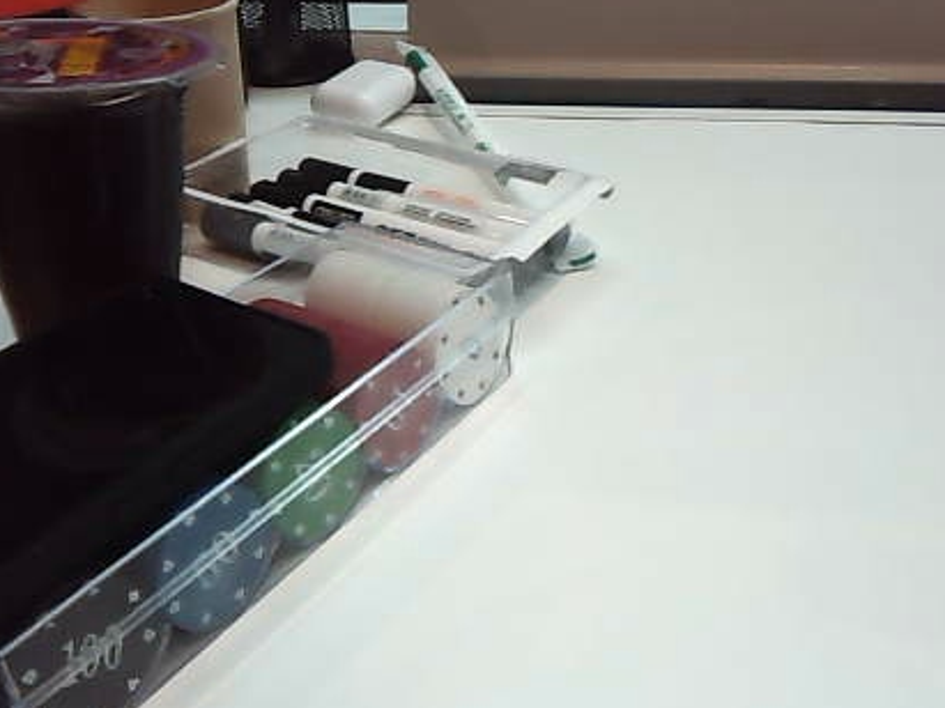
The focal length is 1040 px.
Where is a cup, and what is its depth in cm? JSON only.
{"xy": [58, 106], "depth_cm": 27.7}
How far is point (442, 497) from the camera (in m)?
0.311
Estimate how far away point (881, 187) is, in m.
0.483
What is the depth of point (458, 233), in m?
0.411
